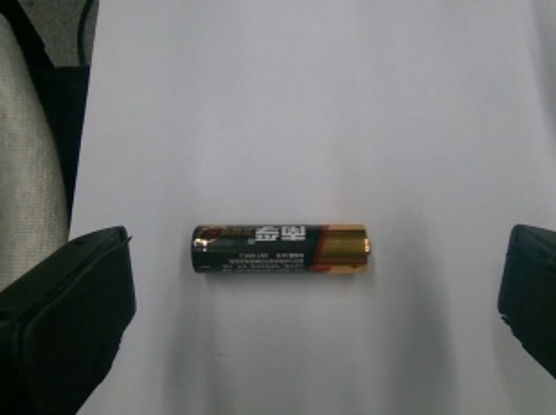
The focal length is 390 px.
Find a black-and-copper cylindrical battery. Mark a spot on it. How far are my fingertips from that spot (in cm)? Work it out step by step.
Where the fingertips would meet: at (312, 245), depth ≈ 11.2 cm
Black-and-copper cylindrical battery: at (233, 247), depth ≈ 10.8 cm
Ahead = object depth - fingertip depth = 10.8 - 11.2 = -0.4 cm
Right of the fingertips ≈ -2.2 cm
Down from the fingertips ≈ 0.0 cm
Distance = √(ahead² + right² + down²) = √((-0.4)² + (-2.2)² + 0.0²) = 2.2 cm
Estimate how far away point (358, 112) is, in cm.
13.0
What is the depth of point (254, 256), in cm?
10.7
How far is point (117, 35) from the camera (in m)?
0.14
